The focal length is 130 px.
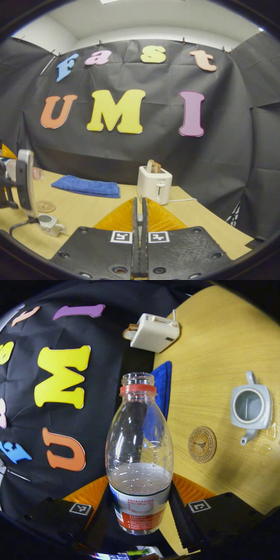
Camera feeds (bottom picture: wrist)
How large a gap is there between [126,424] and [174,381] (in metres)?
0.371

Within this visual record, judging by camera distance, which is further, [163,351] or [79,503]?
[163,351]

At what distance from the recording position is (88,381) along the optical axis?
1.656 ft

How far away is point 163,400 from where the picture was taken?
1.449 feet

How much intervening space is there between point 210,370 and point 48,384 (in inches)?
25.64

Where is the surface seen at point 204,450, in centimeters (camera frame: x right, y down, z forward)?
(15.0, 7.9, 25.5)

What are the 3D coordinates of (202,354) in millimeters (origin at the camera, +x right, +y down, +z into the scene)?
(171, -206, 264)

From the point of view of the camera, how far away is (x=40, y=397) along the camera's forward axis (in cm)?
46.6

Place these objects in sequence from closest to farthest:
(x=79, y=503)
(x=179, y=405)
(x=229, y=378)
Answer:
(x=79, y=503)
(x=229, y=378)
(x=179, y=405)

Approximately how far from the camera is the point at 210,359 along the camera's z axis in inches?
9.36

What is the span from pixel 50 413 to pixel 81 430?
0.640 feet

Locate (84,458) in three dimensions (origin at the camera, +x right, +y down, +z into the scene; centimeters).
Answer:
(-29.9, 23.3, 59.4)

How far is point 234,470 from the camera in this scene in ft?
0.532

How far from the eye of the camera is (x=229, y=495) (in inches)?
2.33

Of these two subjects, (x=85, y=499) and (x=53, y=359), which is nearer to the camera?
(x=85, y=499)

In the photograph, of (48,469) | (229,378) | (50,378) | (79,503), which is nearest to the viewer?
(79,503)

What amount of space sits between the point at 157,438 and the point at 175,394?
341 mm

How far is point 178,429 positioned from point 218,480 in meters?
0.213

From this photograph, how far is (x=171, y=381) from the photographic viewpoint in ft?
1.364

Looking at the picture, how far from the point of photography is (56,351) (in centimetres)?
42.1

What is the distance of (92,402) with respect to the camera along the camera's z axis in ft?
1.748

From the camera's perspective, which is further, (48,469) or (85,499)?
(48,469)

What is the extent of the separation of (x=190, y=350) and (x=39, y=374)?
66.8 centimetres
